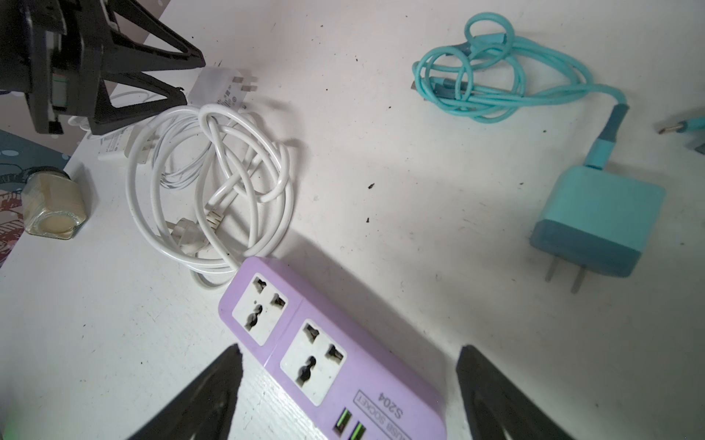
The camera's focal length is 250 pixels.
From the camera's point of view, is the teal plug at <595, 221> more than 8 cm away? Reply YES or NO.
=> YES
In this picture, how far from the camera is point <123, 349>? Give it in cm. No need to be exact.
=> Point <123, 349> sits about 25 cm away.
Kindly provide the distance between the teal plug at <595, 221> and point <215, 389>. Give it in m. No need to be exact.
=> Somewhere around 0.18 m.
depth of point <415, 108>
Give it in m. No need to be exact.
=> 0.21 m or so.
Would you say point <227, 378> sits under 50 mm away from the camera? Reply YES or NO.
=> NO
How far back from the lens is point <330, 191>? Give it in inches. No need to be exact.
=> Looks like 9 in.
